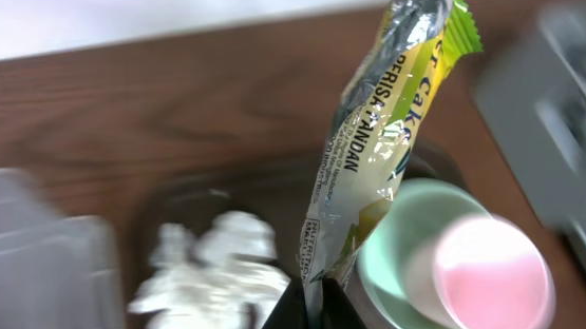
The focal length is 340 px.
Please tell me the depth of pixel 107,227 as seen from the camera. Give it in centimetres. 28.5 cm.
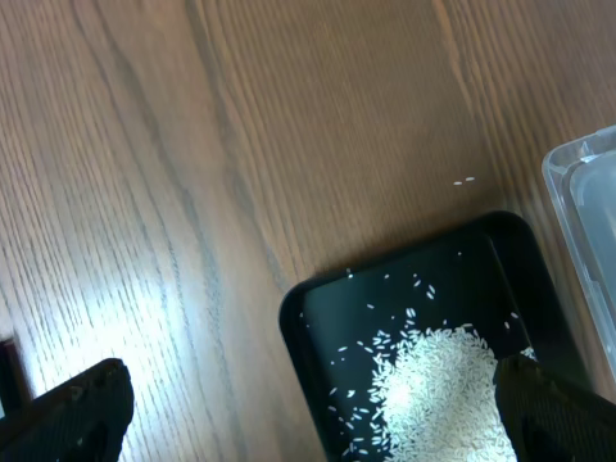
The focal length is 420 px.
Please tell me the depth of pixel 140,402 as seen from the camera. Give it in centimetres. 29.8 cm.
